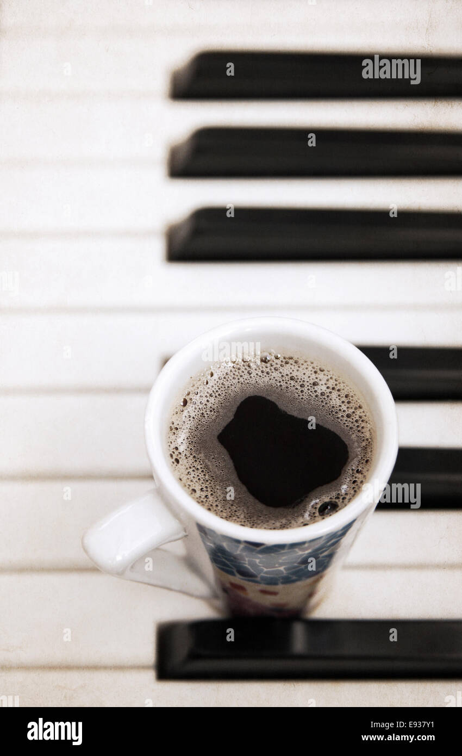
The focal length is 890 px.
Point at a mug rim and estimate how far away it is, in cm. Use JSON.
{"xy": [262, 533], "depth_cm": 17.4}
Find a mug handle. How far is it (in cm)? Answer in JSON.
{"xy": [145, 541], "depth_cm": 18.5}
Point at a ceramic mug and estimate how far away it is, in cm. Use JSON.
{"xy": [218, 539], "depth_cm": 17.9}
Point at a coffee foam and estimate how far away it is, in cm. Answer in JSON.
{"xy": [292, 397], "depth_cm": 21.4}
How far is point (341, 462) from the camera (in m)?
0.203
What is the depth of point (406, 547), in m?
0.223
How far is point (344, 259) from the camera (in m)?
0.245
